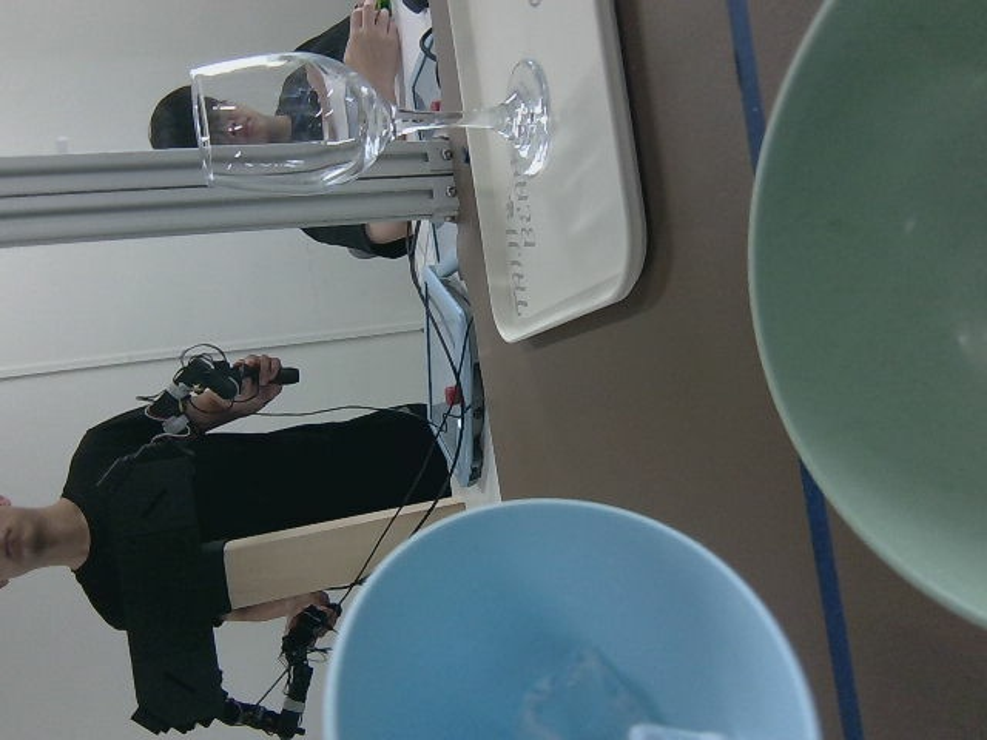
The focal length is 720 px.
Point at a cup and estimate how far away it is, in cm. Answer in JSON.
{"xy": [569, 615], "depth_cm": 18.3}
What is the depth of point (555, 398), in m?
0.479
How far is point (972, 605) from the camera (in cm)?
13.6
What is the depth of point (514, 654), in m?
0.185
